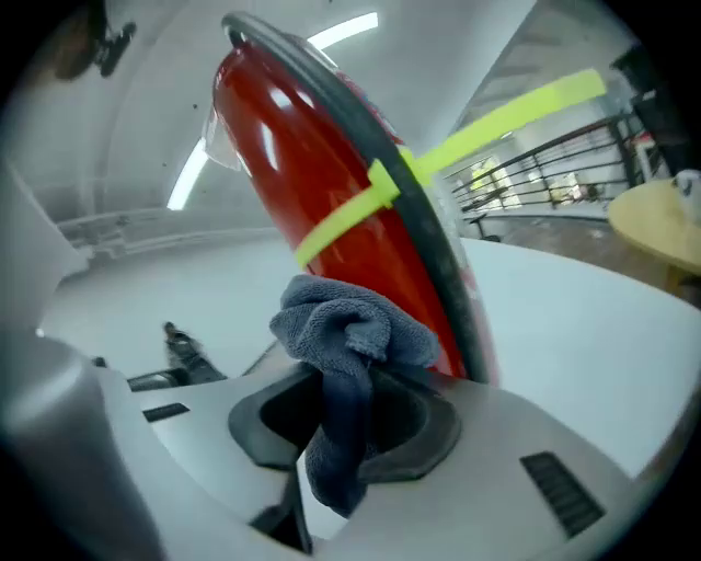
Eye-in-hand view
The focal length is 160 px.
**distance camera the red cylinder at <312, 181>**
It's roughly 0.094 m from the lens.

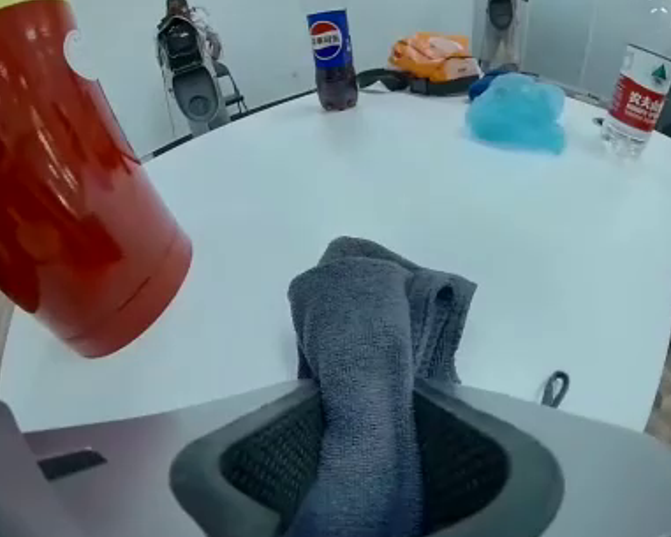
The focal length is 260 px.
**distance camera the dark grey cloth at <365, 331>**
It's roughly 0.094 m from the lens.

